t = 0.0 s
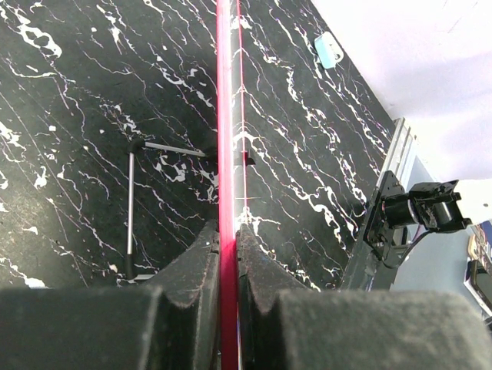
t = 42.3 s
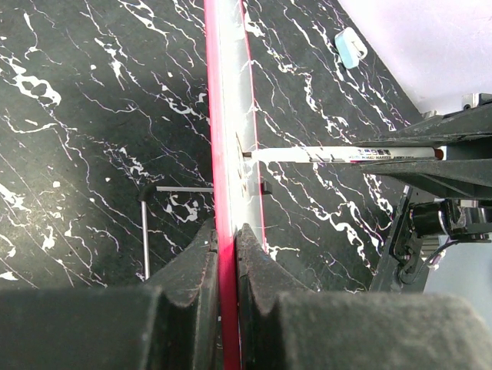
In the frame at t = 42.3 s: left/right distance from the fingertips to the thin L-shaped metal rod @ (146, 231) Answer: left: 9.1 cm
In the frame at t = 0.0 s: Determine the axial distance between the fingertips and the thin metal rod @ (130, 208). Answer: about 13.2 cm
